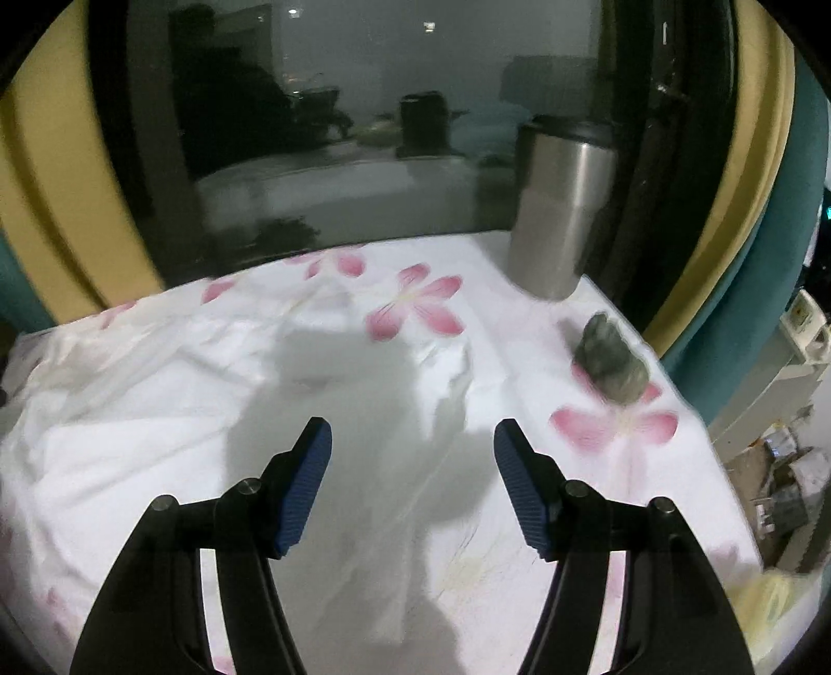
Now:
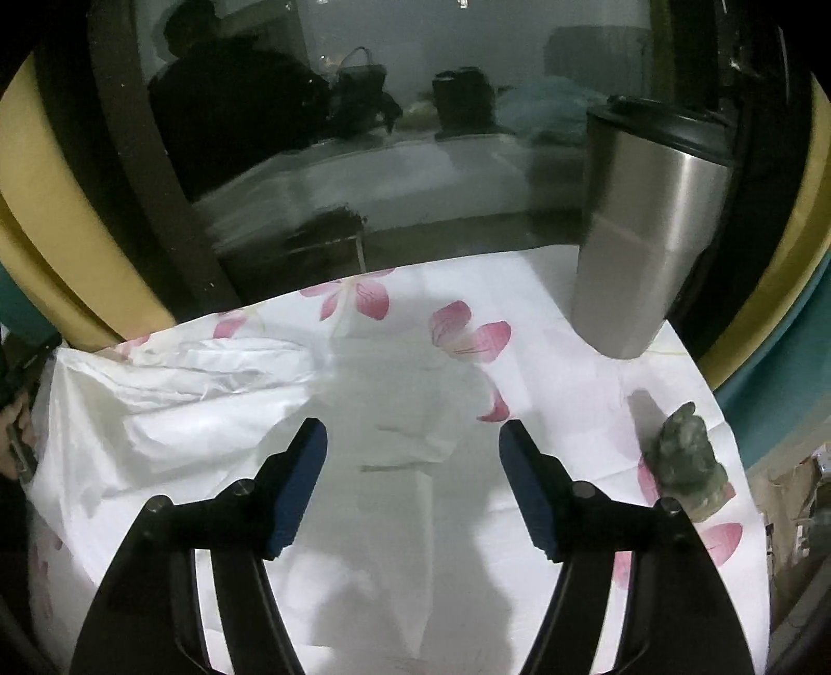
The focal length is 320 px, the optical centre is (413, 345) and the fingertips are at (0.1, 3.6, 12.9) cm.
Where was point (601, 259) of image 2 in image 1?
[528, 220]
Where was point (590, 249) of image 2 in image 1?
[519, 215]
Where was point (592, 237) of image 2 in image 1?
[521, 207]
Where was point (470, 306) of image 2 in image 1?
[429, 266]
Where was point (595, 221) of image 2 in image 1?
[522, 194]
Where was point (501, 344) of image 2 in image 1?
[453, 290]
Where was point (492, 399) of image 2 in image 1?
[448, 323]
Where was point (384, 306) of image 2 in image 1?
[358, 268]
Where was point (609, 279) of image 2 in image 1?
[533, 234]
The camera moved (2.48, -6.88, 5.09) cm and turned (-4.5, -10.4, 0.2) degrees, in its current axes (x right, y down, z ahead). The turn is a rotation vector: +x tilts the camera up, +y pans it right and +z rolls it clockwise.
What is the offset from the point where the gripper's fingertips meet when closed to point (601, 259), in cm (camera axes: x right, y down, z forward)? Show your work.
Same point in image 1: (528, 220)
Lens distortion: too large to triangulate
Estimated depth ≈ 15.3 cm
Right of the camera ≈ 10.6 cm
Down from the camera ≈ -4.8 cm
From the fingertips = (right, down, depth) − fingertips = (10.6, -4.8, 15.3) − (0.1, 3.6, 12.9) = (10.5, -8.4, 2.4) cm
Between the fingers? no
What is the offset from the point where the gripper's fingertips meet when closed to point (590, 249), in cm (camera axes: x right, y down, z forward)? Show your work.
Same point in image 1: (519, 215)
Lens distortion: too large to triangulate
Estimated depth ≈ 15.9 cm
Right of the camera ≈ 10.2 cm
Down from the camera ≈ -5.6 cm
From the fingertips = (right, down, depth) − fingertips = (10.2, -5.6, 15.9) − (0.1, 3.6, 12.9) = (10.1, -9.2, 3.0) cm
Between the fingers? no
